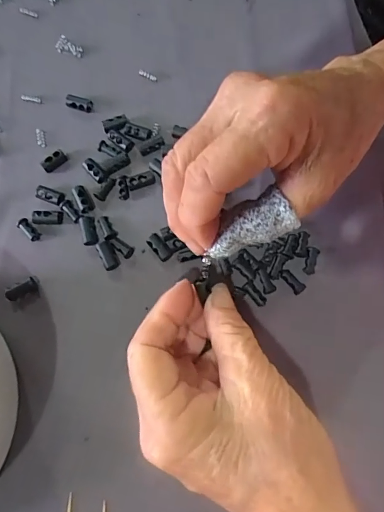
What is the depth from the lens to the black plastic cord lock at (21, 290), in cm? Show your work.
Edge pixels: (4, 295), (38, 283)
Physical size across the view ≈ 2.3 cm
Apparent size = √((38 − 4)² + (295 − 283)²) = 36 px
Focal length ≈ 400 px
Depth = focal length × physical size / apparent size = 400 × 2.3 / 36 = 25.6 cm
